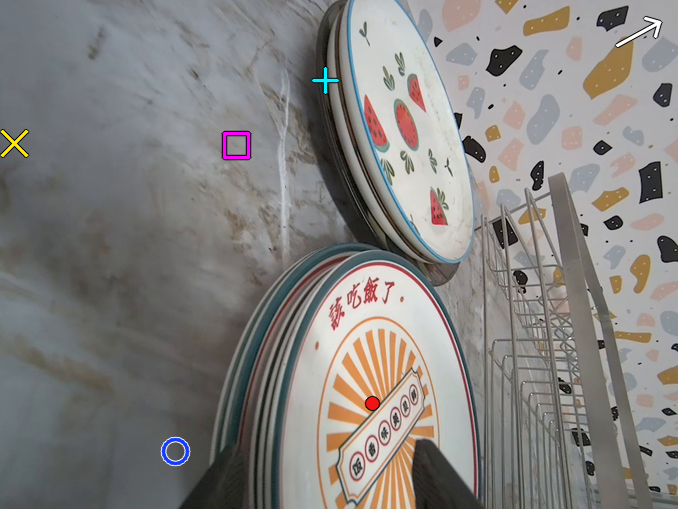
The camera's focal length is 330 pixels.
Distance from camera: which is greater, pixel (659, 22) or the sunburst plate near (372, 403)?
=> Pixel (659, 22).
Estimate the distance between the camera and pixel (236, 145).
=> 17.8 cm.
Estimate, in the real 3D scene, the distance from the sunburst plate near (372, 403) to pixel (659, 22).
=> 53.8 cm.
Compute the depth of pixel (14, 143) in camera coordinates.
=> 10.7 cm.
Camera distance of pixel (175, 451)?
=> 11.9 cm.
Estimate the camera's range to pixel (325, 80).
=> 21.0 cm.
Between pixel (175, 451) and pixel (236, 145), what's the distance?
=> 13.7 cm.
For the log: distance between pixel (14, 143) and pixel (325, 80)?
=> 15.7 cm.
